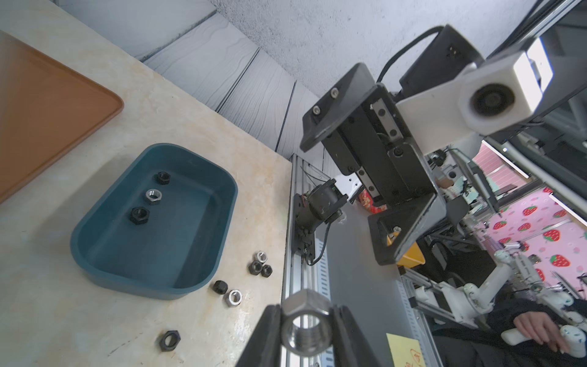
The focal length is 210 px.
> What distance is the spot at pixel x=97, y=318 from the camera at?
The depth is 244mm.
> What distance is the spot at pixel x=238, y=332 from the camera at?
The depth is 329mm.
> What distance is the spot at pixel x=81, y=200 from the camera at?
The depth is 299mm.
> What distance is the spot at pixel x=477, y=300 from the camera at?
The depth is 747mm.
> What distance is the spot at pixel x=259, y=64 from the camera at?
The depth is 642mm.
